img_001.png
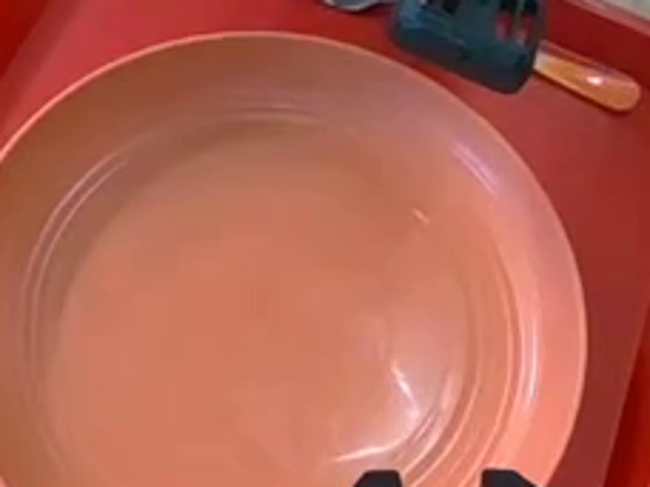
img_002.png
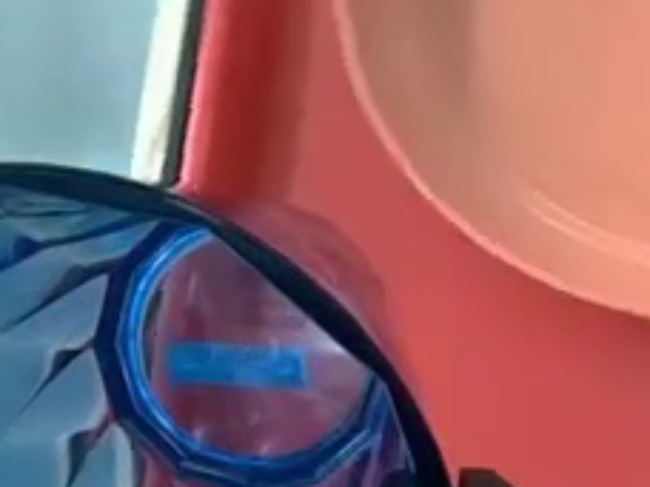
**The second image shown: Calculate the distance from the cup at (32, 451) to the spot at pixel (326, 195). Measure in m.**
0.222

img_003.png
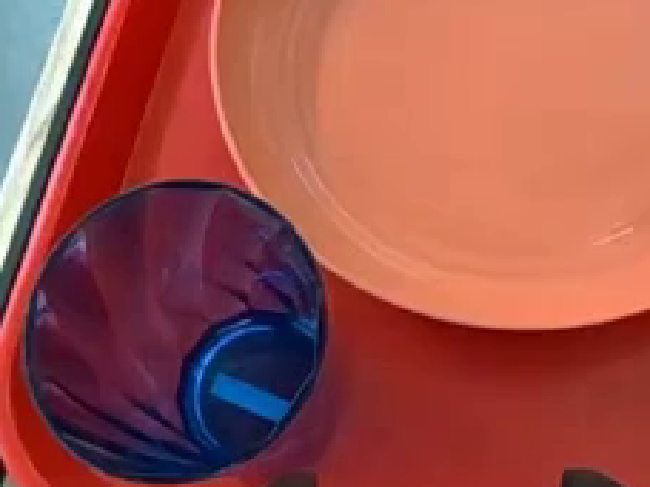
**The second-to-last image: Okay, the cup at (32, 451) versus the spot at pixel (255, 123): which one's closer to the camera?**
cup at (32, 451)

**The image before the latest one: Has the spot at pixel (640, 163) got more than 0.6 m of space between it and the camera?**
No.

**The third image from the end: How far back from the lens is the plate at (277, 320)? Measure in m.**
0.395

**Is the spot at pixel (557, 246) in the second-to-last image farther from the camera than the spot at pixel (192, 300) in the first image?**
No.

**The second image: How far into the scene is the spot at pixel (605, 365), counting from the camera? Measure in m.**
0.293

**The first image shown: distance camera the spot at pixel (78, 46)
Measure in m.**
0.449

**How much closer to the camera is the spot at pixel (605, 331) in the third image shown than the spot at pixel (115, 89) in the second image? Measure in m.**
1.078

